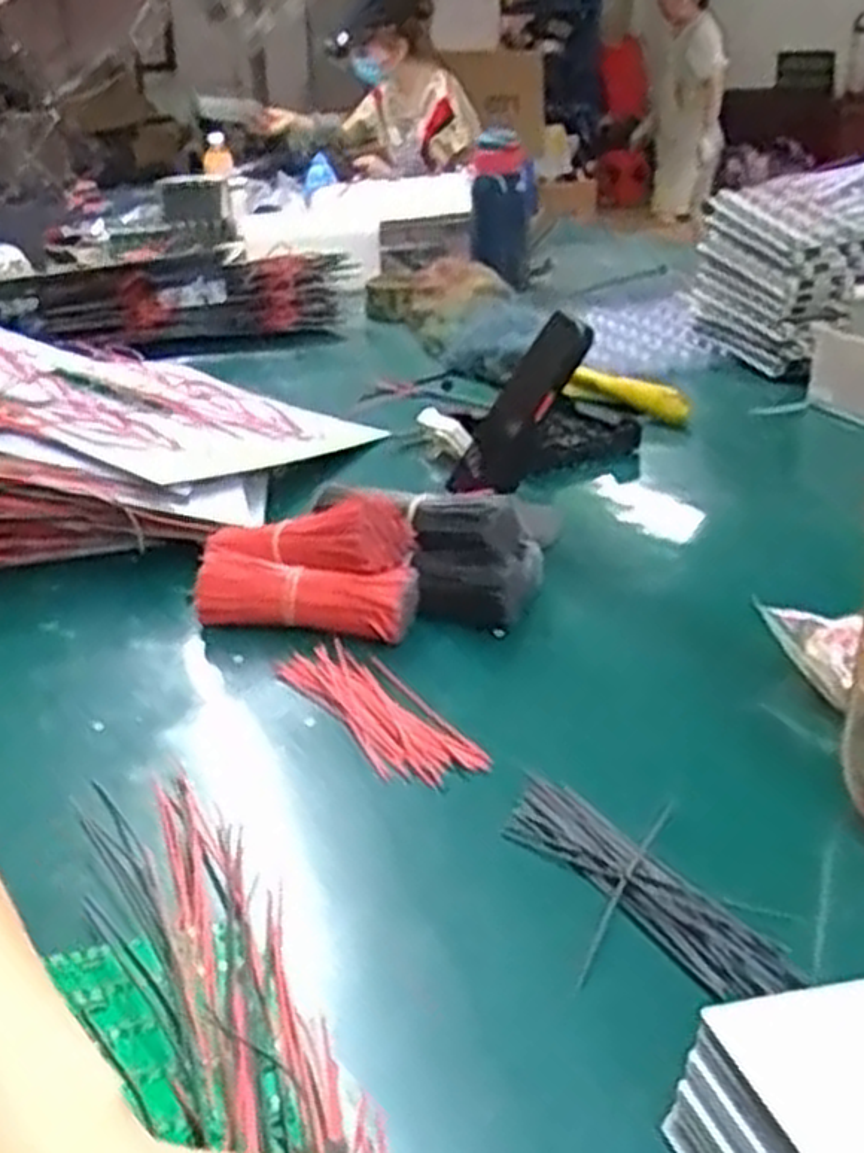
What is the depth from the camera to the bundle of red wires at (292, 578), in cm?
64.5
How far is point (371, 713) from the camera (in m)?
0.541
